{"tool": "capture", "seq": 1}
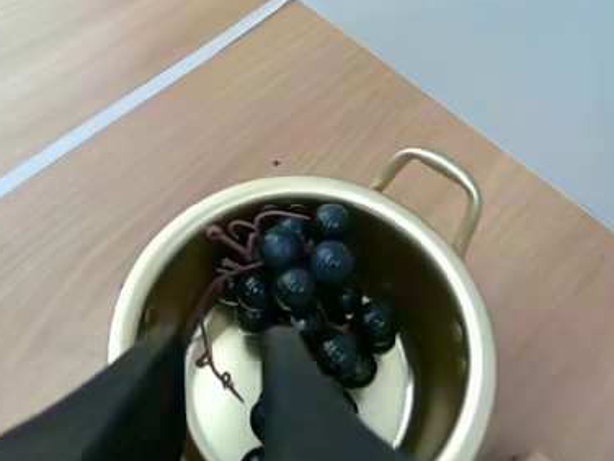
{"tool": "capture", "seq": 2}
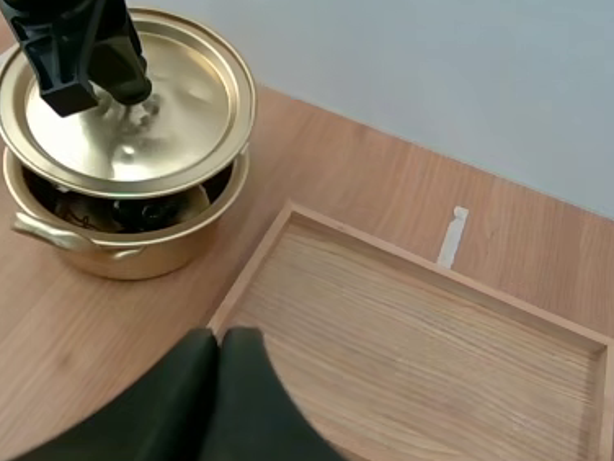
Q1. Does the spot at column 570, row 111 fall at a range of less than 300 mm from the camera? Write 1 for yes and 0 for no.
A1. 0

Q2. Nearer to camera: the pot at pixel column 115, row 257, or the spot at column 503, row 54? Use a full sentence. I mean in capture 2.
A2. Between the pot at pixel column 115, row 257 and the spot at column 503, row 54, the lens is nearest to the pot at pixel column 115, row 257.

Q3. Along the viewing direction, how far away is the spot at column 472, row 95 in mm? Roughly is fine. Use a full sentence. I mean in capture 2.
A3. The range from the camera to the spot at column 472, row 95 is 530 mm.

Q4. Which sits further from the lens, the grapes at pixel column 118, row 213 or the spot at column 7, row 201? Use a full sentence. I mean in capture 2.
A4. From the camera's viewpoint, the farther of the spot at column 7, row 201 and the grapes at pixel column 118, row 213 is the spot at column 7, row 201.

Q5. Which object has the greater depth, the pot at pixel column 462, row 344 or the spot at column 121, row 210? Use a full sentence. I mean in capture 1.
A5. Looking at the pot at pixel column 462, row 344 and the spot at column 121, row 210, the one further back is the spot at column 121, row 210.

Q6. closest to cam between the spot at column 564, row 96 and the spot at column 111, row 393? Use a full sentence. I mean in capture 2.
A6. Depth-wise, of the spot at column 564, row 96 and the spot at column 111, row 393, the nearer is the spot at column 111, row 393.

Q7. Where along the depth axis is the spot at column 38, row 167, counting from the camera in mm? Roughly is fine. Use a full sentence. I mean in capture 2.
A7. The camera is separated from the spot at column 38, row 167 by 360 mm.

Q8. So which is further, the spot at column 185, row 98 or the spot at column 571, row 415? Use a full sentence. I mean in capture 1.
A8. From the camera's viewpoint, the farther of the spot at column 185, row 98 and the spot at column 571, row 415 is the spot at column 185, row 98.

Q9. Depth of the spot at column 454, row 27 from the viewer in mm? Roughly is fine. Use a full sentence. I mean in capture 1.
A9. The distance between the lens and the spot at column 454, row 27 is 371 mm.

